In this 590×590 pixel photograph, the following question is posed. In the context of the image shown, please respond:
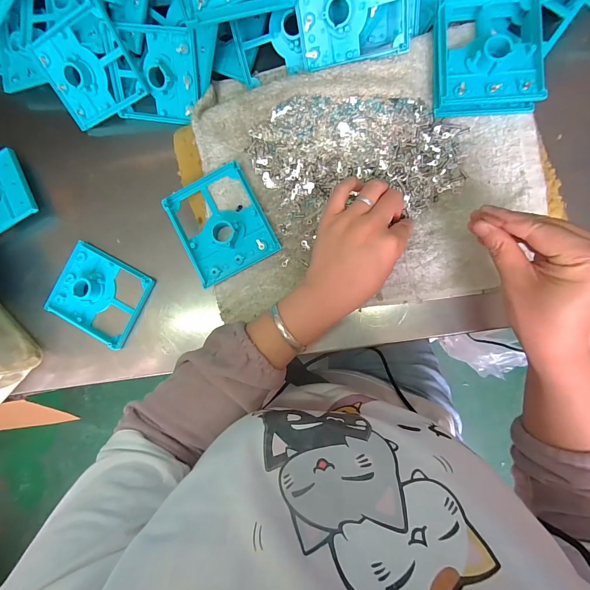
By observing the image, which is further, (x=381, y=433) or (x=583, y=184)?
(x=583, y=184)

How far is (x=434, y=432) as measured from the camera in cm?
24.6

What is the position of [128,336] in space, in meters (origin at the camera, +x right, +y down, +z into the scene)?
(-0.206, 0.052, 0.403)

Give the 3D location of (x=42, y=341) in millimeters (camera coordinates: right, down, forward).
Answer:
(-328, 61, 421)

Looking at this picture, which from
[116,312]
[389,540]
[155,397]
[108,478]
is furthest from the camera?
[116,312]

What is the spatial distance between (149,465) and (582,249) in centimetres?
35.0

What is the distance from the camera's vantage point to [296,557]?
176 millimetres

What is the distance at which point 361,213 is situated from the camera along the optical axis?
29.3 centimetres

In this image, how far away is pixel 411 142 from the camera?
34.5cm

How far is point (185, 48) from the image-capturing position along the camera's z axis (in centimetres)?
36.7

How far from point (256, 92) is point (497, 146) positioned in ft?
0.891

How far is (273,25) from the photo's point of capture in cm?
37.1

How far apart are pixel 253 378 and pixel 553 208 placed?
1.151 ft

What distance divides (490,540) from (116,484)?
0.802ft

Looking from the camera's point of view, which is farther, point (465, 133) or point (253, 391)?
point (465, 133)

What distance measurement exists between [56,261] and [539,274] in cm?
54.0

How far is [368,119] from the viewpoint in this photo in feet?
1.148

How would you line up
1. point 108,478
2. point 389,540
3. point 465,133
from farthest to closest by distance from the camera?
point 465,133, point 108,478, point 389,540

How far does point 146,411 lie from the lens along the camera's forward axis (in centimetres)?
28.9

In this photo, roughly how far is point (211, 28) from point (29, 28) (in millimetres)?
253

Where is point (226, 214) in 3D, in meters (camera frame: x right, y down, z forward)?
(-0.078, -0.091, 0.367)

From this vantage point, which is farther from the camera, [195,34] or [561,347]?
[195,34]

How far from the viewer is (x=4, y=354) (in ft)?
1.318
